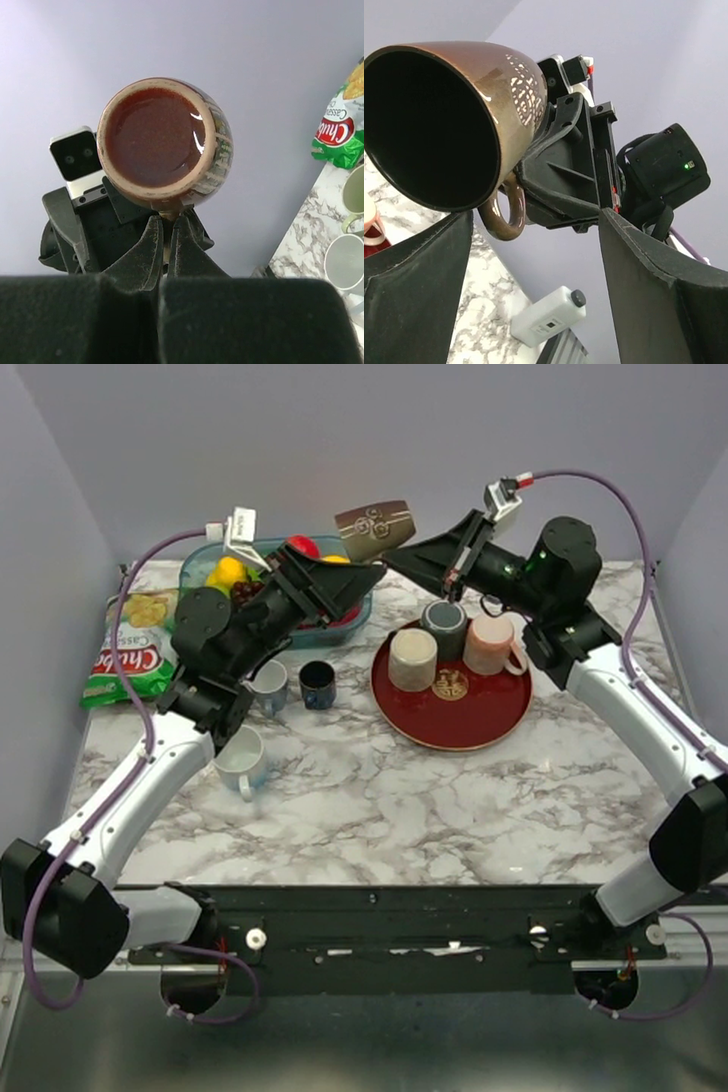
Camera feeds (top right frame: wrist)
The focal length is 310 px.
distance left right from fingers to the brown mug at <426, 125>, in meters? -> left by 0.051 meters
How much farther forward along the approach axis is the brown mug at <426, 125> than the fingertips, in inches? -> roughly 1.3 inches
